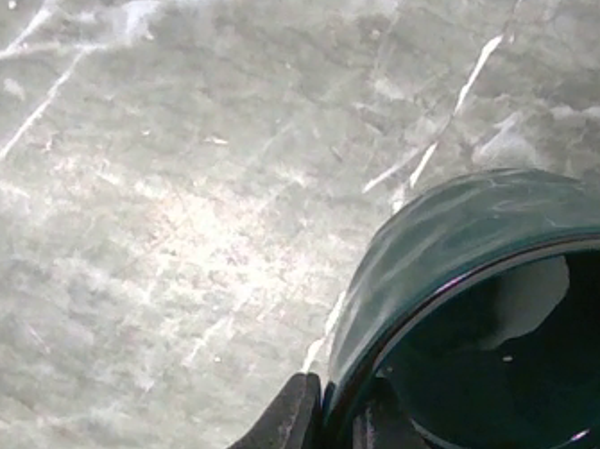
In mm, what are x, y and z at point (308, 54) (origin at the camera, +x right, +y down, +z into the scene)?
(4, -58, 273)

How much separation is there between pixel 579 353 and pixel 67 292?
0.682ft

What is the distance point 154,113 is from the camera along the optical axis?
11.48 inches

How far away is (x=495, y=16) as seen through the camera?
10.09 inches

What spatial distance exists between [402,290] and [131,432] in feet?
0.762

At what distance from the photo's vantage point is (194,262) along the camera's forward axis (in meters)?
0.302

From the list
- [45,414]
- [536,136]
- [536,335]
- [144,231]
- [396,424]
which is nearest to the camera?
[396,424]

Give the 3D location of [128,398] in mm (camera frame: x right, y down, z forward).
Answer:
(-70, 72, 323)

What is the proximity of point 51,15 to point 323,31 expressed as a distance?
0.099 metres

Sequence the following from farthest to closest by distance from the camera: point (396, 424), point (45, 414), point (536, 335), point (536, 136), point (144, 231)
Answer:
point (45, 414), point (144, 231), point (536, 136), point (536, 335), point (396, 424)

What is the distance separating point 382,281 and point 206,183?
154 millimetres

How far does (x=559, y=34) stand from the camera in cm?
25.3

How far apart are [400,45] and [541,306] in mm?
111

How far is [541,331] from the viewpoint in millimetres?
196

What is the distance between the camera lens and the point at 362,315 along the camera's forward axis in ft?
0.461

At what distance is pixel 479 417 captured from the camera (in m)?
0.187

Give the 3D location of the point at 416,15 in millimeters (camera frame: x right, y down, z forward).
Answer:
(39, -69, 262)

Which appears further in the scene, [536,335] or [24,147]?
[24,147]

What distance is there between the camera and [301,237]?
289 millimetres

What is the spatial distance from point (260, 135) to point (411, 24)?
6.5cm

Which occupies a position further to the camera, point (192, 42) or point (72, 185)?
point (72, 185)

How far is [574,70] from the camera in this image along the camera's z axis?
0.833ft
